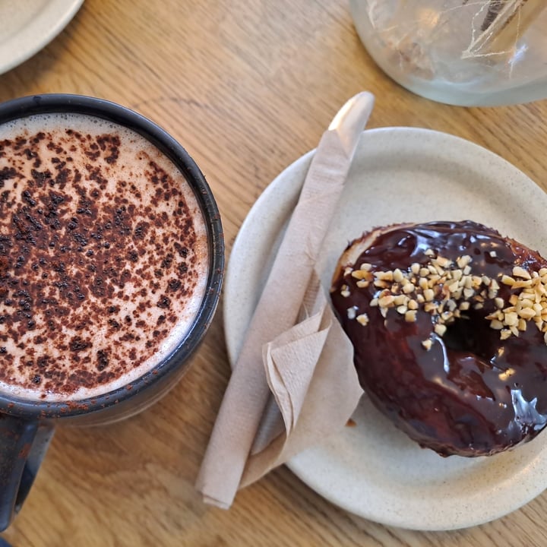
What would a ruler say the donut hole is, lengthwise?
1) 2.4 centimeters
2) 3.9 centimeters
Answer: 1
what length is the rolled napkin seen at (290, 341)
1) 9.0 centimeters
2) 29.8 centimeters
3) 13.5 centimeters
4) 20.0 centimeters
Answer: 4
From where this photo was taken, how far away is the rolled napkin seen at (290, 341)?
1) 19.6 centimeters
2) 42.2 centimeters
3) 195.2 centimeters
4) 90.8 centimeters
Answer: 2
